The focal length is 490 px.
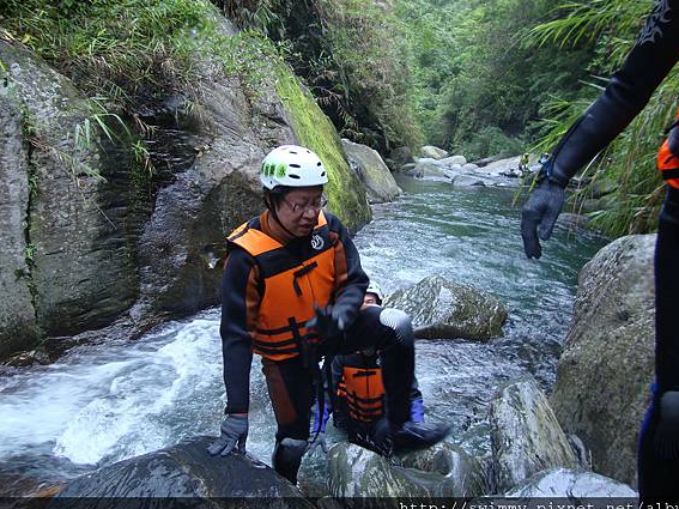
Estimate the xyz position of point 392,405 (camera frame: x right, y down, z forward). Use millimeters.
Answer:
(308, 882, 2863)

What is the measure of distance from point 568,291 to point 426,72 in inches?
1116

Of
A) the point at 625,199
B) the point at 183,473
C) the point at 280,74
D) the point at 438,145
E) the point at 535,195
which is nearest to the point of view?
the point at 535,195

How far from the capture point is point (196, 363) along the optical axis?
13.0 ft

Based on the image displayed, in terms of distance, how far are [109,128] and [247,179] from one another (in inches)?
51.2

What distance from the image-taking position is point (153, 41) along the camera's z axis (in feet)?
15.0

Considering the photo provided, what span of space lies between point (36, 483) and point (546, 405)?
274 cm

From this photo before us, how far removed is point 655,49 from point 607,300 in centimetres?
199

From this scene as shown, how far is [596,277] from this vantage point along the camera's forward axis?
3.35 m

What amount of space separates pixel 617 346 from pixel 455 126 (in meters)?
25.5

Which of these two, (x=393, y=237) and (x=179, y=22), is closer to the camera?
(x=179, y=22)

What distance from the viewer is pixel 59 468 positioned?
8.90 ft

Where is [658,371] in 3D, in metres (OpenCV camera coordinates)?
(1.01, 0.37, 1.55)

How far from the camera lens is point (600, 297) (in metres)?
3.10

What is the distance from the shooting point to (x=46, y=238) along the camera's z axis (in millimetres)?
3655

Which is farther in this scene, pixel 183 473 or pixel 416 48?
pixel 416 48

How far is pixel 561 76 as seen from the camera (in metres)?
15.1

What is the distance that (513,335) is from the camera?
4.53 meters

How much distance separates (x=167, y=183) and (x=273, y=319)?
103 inches

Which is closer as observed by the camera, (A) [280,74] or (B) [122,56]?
(B) [122,56]

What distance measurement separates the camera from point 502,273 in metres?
6.20

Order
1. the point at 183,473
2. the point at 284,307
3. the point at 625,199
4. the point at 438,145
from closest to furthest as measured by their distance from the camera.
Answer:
the point at 183,473
the point at 284,307
the point at 625,199
the point at 438,145

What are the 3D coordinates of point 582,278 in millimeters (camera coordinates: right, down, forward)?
(1846, 181, 3701)
